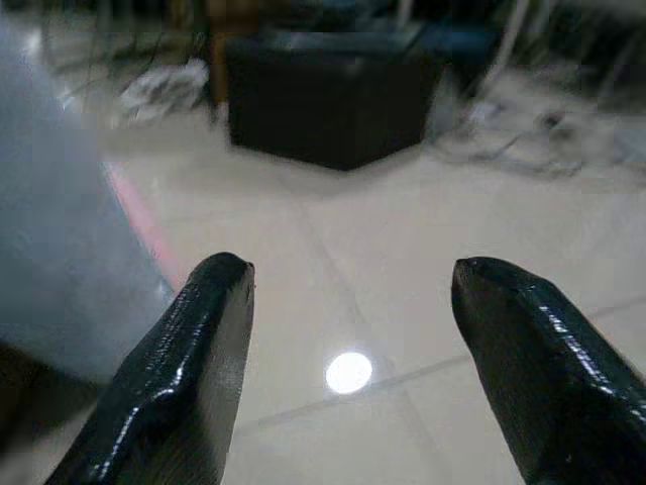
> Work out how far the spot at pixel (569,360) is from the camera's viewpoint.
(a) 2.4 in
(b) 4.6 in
(a)
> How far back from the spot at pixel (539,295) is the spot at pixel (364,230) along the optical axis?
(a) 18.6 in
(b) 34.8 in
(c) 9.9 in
(b)
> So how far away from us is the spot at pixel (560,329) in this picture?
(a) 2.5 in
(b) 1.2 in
(a)
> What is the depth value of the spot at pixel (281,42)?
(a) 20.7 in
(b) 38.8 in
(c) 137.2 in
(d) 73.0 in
(b)
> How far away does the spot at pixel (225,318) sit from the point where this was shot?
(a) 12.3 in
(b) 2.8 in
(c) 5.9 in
(b)
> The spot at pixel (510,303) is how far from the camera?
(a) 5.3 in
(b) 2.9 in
(b)
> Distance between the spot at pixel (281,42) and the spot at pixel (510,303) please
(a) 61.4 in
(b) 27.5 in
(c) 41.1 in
(c)
